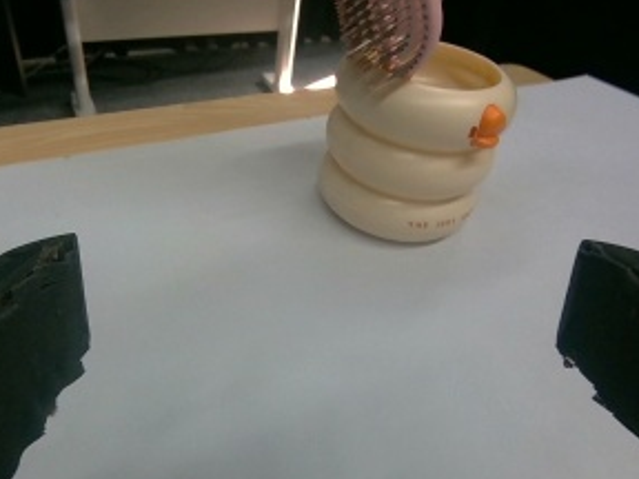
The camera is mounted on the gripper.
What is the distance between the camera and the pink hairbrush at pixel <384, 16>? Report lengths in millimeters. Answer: 223 millimeters.
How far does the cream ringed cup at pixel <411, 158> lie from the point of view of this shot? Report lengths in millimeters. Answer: 265 millimeters.
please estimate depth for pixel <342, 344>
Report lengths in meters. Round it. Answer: 0.24 meters.
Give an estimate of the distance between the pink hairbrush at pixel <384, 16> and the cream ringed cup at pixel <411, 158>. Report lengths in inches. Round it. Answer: 3 inches.
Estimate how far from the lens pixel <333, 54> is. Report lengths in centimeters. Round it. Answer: 233 centimeters.
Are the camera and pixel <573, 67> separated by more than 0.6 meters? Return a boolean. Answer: True
